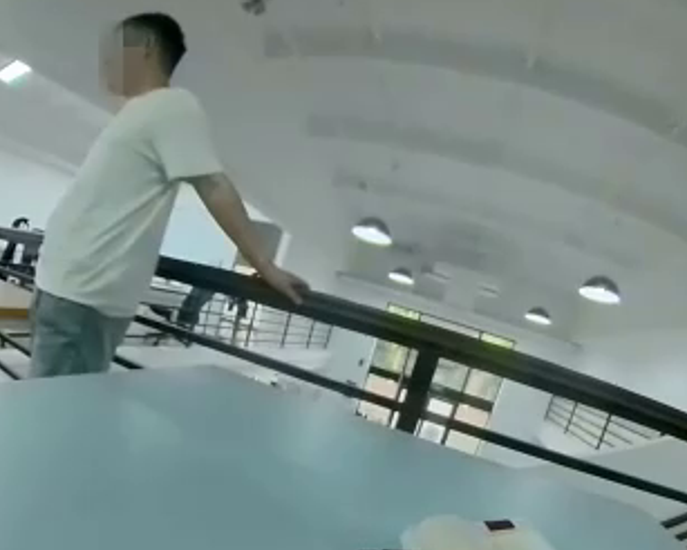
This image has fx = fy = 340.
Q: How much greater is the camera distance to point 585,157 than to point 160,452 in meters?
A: 3.10 m
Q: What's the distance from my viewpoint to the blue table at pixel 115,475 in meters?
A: 0.28 m
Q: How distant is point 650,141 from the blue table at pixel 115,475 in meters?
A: 4.42 m
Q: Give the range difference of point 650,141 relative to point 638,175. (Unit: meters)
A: -0.45 m
